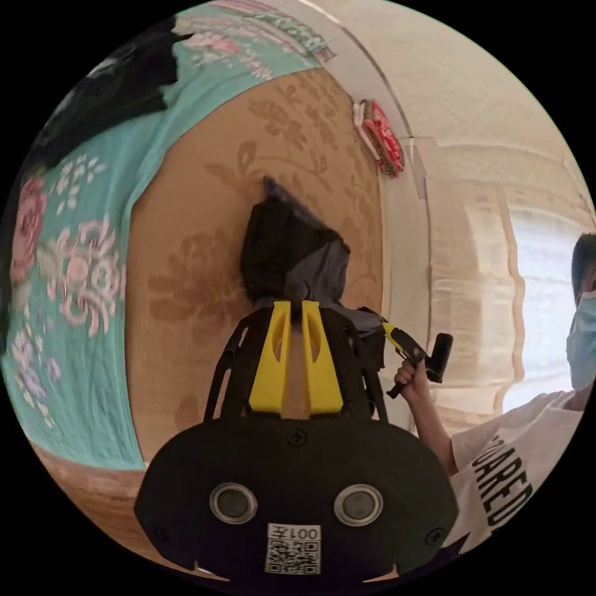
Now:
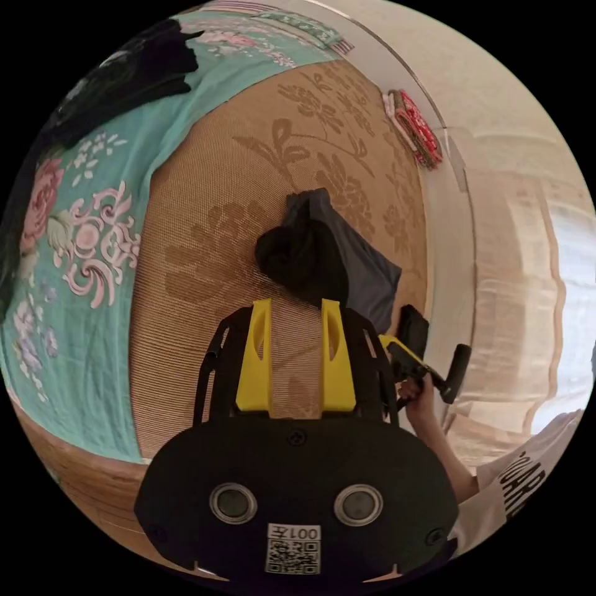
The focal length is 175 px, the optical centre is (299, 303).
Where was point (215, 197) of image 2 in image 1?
[187, 228]
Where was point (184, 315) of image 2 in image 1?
[167, 334]
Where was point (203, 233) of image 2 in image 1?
[177, 262]
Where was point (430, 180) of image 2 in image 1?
[390, 187]
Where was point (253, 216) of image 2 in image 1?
[219, 243]
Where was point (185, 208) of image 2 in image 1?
[161, 240]
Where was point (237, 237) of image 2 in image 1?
[206, 264]
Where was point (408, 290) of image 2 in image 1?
[363, 293]
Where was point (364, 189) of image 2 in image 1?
[321, 205]
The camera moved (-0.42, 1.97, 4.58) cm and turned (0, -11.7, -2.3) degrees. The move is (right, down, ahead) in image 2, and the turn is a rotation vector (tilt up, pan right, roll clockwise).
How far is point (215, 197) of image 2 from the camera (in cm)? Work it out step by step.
In image 1: (187, 228)
Lens distortion: too large to triangulate
Depth ≈ 16.6 cm
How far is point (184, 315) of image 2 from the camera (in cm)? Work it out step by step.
In image 1: (167, 334)
Lens distortion: too large to triangulate
Depth ≈ 15.3 cm
